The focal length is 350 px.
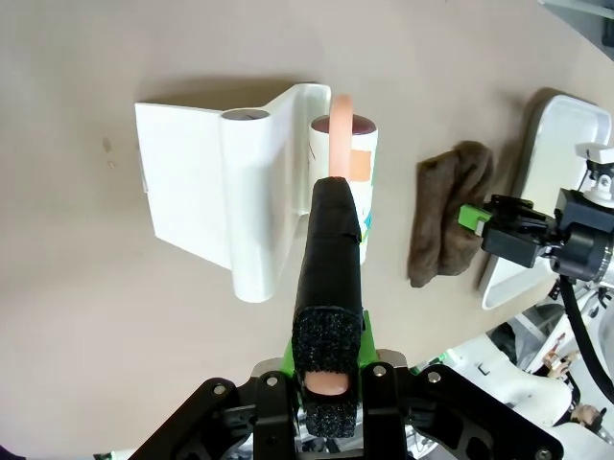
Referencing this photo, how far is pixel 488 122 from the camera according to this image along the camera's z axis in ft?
1.111

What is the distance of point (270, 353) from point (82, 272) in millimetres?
229

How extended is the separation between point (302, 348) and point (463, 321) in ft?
1.875

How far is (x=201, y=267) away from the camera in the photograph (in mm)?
286

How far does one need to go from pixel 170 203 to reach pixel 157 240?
51 millimetres

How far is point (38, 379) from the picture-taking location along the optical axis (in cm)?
26.5

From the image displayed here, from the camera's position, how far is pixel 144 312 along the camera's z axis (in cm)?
28.4

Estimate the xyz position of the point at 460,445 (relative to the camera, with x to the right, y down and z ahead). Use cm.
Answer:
(4.4, 5.8, 8.5)

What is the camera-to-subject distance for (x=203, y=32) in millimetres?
187

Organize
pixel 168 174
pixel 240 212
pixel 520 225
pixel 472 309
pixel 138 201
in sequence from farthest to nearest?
pixel 472 309 → pixel 520 225 → pixel 138 201 → pixel 168 174 → pixel 240 212

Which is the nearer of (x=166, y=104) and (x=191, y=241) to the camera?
(x=166, y=104)

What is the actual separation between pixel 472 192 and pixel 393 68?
0.173 meters

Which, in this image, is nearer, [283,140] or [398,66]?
[283,140]

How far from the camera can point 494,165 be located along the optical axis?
0.382 m

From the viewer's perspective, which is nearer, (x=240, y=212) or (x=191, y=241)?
(x=240, y=212)

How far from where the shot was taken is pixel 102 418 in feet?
1.098

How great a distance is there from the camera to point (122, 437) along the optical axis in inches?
14.59

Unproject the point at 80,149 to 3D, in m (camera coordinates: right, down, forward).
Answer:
(-0.158, -0.066, 0.191)

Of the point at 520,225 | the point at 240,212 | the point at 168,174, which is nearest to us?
the point at 240,212

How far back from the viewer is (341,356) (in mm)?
97

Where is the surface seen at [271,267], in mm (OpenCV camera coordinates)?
(-25, 11, 197)

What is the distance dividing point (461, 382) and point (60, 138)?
0.844ft

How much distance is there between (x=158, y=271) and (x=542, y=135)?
0.504 metres
